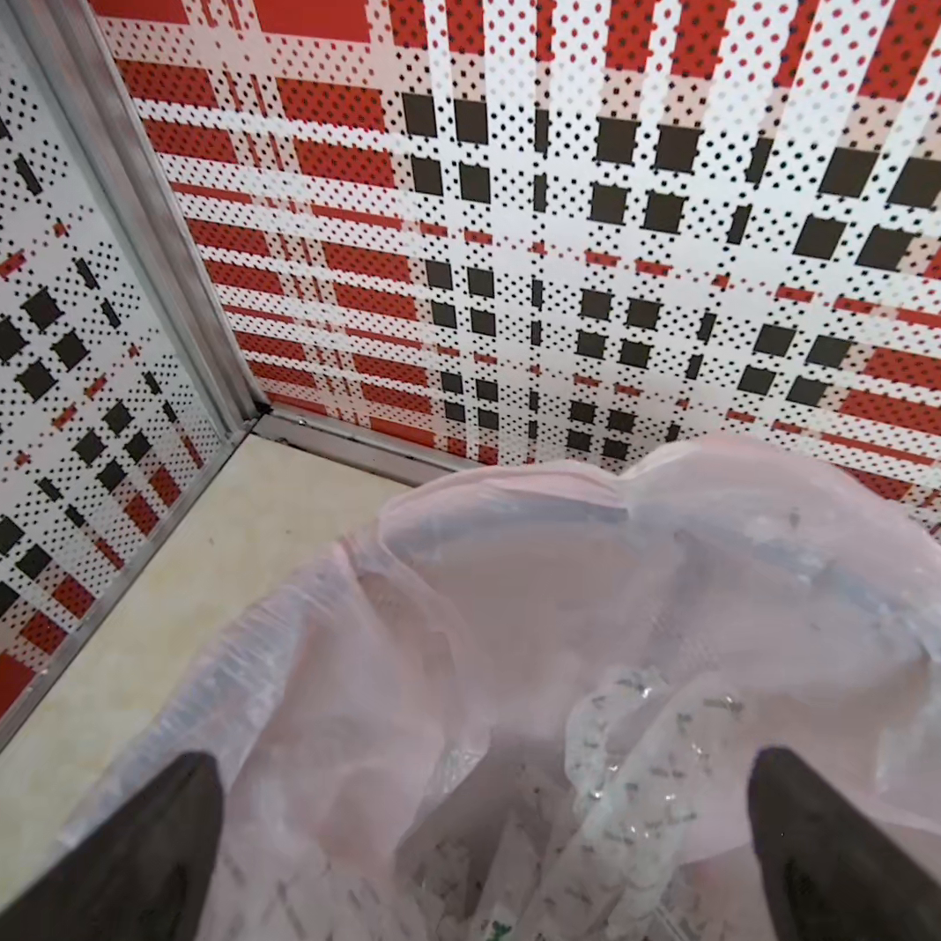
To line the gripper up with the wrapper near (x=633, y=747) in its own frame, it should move 2.2 inches right and 3.9 inches down.
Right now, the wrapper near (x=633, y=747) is 5.6 inches from the gripper tips.
